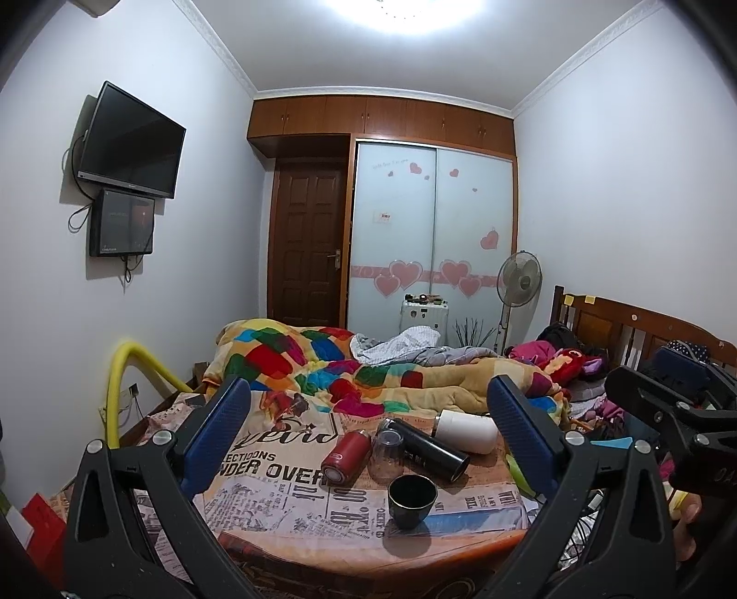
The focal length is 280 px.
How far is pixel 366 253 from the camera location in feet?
7.876

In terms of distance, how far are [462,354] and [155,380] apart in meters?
1.622

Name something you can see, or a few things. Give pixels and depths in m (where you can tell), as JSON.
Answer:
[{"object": "white flask", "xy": [468, 431], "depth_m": 0.506}, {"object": "patchwork quilt", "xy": [295, 355], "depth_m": 1.088}, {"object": "clear glass", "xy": [386, 454]}, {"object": "cloth", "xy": [286, 498], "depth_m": 0.389}, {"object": "black cup", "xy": [411, 501], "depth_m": 0.360}, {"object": "bed", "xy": [415, 369], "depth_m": 1.055}]

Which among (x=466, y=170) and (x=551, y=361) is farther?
(x=466, y=170)

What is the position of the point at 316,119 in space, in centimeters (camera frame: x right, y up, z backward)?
(-47.0, 160.3, -216.3)

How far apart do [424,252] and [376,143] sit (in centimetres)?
106.3

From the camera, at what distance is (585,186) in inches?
50.88

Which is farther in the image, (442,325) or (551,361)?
(442,325)

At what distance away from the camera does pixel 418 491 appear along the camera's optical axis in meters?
0.360

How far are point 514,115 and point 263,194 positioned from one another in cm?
279.9

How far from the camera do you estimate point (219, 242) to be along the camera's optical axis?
79.79 inches

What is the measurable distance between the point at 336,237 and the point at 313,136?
1.100 metres

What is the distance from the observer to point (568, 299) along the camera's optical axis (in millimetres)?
1474

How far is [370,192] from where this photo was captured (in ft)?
7.616

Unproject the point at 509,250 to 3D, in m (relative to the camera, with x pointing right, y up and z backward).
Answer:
(1.295, 0.423, -2.357)

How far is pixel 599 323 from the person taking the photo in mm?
1157

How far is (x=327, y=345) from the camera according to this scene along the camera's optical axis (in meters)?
1.282
